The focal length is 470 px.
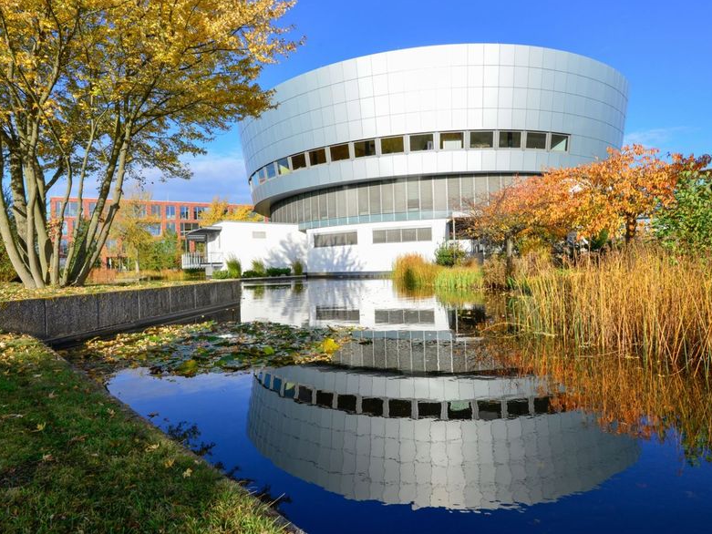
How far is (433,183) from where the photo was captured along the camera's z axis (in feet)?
127

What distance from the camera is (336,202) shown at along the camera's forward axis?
42229 mm

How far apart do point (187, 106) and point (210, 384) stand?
918cm

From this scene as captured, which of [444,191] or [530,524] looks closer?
[530,524]

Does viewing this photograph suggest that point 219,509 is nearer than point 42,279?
Yes

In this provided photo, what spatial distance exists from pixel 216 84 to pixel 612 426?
11.7 m

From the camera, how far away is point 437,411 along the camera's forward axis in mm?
4661

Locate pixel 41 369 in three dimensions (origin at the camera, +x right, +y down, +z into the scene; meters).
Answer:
(-3.58, 1.17, 5.36)

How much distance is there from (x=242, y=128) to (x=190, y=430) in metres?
46.9

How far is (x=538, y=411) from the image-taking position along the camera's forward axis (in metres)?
4.54

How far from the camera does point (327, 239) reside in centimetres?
4295

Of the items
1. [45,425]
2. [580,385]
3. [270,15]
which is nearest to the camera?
[45,425]

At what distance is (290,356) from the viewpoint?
23.6 feet

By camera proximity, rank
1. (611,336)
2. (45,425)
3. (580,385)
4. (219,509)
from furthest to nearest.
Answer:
(611,336) → (580,385) → (45,425) → (219,509)

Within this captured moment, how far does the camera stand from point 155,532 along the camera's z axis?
2.20 metres

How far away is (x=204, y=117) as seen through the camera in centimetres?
1340

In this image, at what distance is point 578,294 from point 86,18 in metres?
12.3

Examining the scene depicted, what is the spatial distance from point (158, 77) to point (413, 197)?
97.1 ft

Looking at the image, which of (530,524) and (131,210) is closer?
(530,524)

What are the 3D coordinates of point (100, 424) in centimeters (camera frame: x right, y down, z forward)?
(-194, 119, 357)

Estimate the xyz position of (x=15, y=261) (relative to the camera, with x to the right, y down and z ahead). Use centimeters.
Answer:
(-891, -15, 1234)

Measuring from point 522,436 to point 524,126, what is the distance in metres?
36.0

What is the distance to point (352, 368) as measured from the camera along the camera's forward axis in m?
6.47
